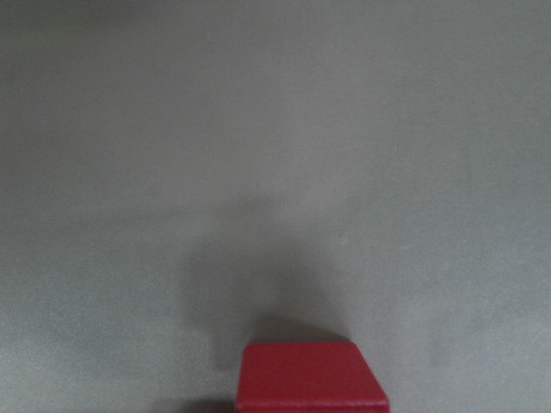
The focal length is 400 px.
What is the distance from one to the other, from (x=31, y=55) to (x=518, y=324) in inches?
9.61

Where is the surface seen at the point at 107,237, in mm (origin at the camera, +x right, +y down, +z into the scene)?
(-73, 12, 174)

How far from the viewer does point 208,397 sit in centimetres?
18.0

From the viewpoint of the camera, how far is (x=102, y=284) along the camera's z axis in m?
0.17

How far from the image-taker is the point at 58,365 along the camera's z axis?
0.18 meters

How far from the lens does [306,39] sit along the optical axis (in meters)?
0.17

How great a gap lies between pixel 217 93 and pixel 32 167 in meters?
0.09

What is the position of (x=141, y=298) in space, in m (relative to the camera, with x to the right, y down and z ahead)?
(-0.059, 0.040, 0.176)

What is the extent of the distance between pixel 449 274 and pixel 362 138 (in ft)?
0.24

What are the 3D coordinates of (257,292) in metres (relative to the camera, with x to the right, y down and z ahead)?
(-0.008, 0.037, 0.177)

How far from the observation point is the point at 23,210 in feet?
0.57

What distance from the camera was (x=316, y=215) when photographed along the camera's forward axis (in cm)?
17.6

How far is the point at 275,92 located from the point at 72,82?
86 millimetres

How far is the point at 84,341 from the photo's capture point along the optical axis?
177 mm

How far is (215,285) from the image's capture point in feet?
0.58

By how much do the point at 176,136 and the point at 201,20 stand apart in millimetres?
50

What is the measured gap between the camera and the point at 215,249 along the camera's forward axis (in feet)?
0.58

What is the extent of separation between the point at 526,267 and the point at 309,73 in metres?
0.13
